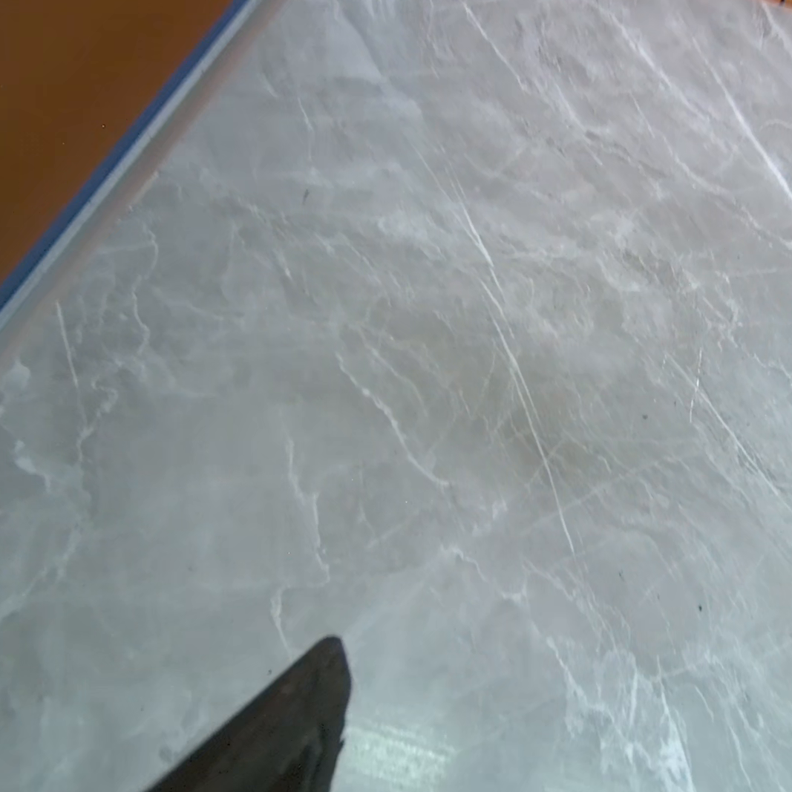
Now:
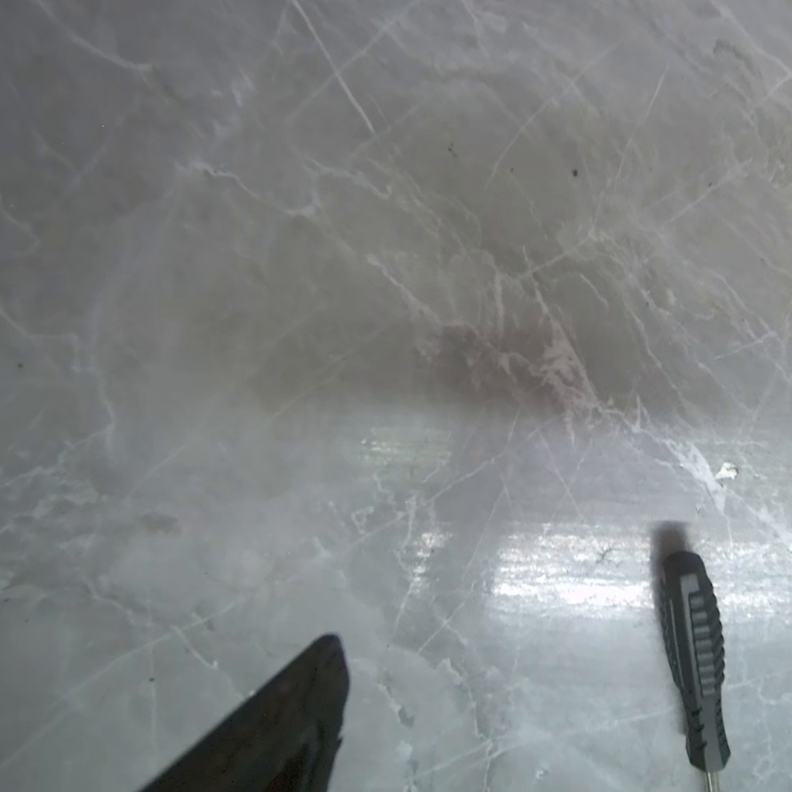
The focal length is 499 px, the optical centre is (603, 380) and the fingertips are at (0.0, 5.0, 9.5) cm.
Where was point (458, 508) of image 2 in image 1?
out of view
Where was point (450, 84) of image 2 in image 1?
[628, 532]
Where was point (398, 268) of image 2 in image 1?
[567, 653]
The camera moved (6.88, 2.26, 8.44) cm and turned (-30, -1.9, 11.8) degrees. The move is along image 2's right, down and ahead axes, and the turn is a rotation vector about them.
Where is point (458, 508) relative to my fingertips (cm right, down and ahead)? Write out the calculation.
Match in image 1: out of view, so can't triangulate
Depth ≈ 17.2 cm
Right of the camera ≈ -5.0 cm
Down from the camera ≈ 4.1 cm
From the fingertips = (right, down, depth) − fingertips = (-5.0, 4.1, 17.2) − (0.0, 5.0, 9.5) = (-5.0, -0.9, 7.7) cm
If I closed now, would that point be between the fingertips? no
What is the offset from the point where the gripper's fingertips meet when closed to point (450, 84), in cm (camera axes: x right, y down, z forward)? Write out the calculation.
Match in image 1: (628, 532)
Lens distortion: small
Without the rotation = (628, 532) rotated by (30, 1.9, -11.8) degrees = (647, 256)
Parallax in x = 647 − 450 = 197 px
Pixels from centre = 647 − 603 = 44 px
Depth = (focal length × move right − pixels from centre × move ahead) ÷ parallax = (499 × 6.88 − 44 × 8.44) ÷ 197 = (3433.12 − 371.36) ÷ 197 = 3061.76 ÷ 197 = 15.5 cm
Right of the camera ≈ -4.7 cm
Down from the camera ≈ -8.6 cm
From the fingertips = (right, down, depth) − fingertips = (-4.7, -8.6, 15.5) − (0.0, 5.0, 9.5) = (-4.7, -13.6, 6.0) cm
If I closed now, would that point be between the fingertips? no
